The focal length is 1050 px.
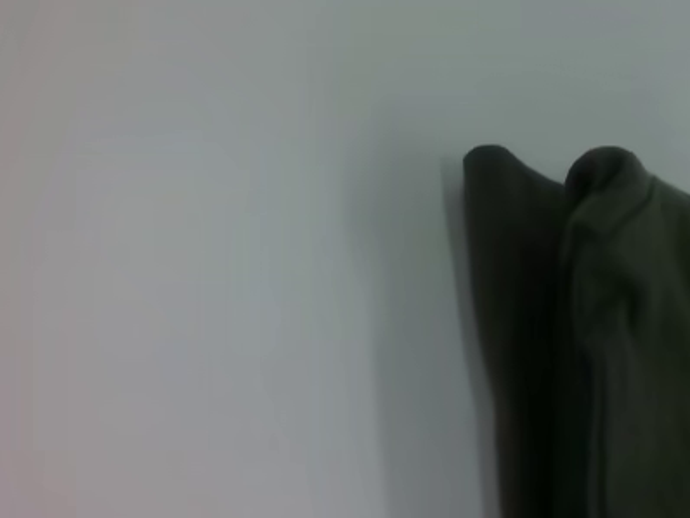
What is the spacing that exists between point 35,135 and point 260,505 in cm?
8.9

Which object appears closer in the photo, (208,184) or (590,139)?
(208,184)

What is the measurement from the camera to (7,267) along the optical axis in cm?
20.7

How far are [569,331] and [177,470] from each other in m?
0.094

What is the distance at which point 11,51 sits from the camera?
0.759 feet

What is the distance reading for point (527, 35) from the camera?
30.3 centimetres

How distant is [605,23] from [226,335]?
17.1cm

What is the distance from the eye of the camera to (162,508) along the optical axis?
19.5 centimetres

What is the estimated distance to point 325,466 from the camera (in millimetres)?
213

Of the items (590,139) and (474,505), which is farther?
(590,139)

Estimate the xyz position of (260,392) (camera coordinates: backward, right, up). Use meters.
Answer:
(-0.215, -0.017, -0.027)

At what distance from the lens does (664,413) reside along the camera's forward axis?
24.2 cm

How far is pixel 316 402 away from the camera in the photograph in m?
0.219

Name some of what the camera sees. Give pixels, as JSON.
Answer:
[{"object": "shirt", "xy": [600, 305]}]

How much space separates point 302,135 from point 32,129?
61 mm

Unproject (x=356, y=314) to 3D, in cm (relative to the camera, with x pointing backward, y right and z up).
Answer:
(-23.3, 0.2, -1.2)

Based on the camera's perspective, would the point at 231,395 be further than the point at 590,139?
No

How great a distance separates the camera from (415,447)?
0.222 m
